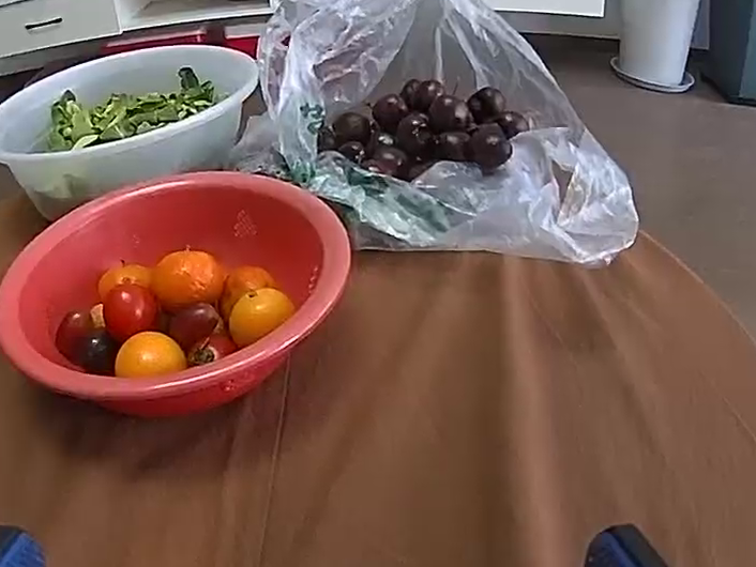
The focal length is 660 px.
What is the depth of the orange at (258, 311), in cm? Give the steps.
Real size ~ 3.4 cm
Edge pixels: (229, 332), (285, 294)
Size in pixels = sqrt((285 - 229)**2 + (332 - 294)**2) = 68 px
Distance from the camera = focal length * real size / size in pixels = 660 * 3.4 / 68 = 33.0 cm
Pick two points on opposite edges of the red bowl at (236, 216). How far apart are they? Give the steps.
Real size ~ 18.7 cm
Edge pixels: (4, 353), (347, 238)
Size in pixels = sqrt((347 - 4)**2 + (353 - 238)**2) = 362 px
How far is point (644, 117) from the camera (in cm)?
167.8
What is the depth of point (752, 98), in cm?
171.7
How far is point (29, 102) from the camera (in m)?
0.525
